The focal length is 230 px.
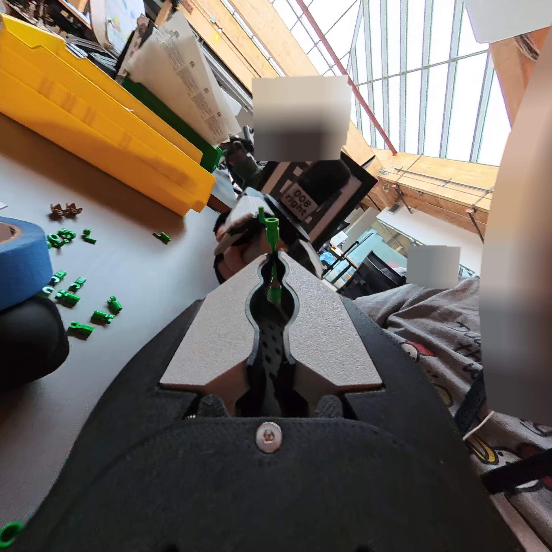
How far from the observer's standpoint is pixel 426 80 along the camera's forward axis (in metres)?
4.88

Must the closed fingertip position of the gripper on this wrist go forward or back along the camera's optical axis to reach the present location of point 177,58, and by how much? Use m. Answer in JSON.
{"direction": "forward", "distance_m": 0.417}

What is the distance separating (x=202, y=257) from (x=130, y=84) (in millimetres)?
570

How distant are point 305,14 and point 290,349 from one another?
7.29m

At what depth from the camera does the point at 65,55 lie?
0.40 metres

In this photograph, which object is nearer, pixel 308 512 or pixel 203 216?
pixel 308 512

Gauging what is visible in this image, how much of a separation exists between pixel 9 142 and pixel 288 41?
6584 millimetres

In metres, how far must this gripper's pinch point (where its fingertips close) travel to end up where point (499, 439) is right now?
0.27

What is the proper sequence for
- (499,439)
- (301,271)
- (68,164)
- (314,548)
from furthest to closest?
(68,164), (499,439), (301,271), (314,548)

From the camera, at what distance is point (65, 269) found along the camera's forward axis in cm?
19.5

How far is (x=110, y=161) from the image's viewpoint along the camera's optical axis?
0.36m

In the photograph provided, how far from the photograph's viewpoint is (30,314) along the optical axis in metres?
0.11

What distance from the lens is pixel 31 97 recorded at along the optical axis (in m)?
0.29

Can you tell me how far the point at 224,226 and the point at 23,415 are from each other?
16.0 cm

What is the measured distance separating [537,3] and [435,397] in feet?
8.34

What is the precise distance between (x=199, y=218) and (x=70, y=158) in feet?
0.76

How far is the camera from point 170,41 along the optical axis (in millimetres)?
551

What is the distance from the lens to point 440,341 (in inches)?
11.59

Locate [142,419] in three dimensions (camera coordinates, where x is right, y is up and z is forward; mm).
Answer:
(-33, -35, 57)

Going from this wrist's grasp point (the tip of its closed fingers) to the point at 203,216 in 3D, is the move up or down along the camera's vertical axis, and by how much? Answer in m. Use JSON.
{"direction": "up", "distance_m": 0.127}

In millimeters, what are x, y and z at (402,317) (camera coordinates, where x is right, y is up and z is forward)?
(196, -64, 359)

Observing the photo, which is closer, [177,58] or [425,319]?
[425,319]

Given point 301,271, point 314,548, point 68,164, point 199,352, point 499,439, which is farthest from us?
point 68,164

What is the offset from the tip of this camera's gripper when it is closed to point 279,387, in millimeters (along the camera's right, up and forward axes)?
(5, -128, 85)

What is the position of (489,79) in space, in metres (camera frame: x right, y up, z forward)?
(3.656, 3.360, 3.966)

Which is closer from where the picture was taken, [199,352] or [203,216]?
[199,352]

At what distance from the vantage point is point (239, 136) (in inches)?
32.59
